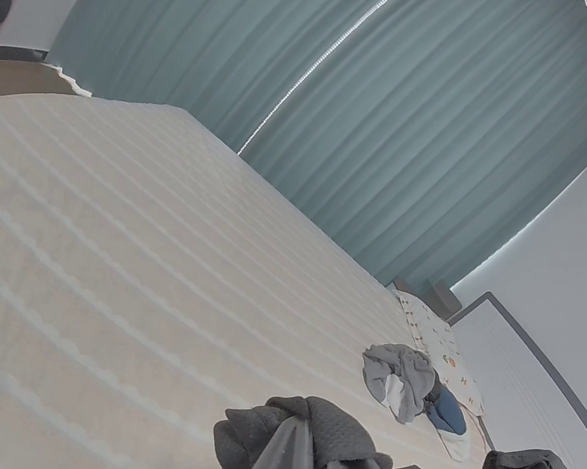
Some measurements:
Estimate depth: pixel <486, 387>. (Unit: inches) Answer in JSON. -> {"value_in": 42.2}
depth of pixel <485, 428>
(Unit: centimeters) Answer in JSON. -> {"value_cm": 91.5}
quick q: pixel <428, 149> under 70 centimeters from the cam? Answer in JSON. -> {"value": false}
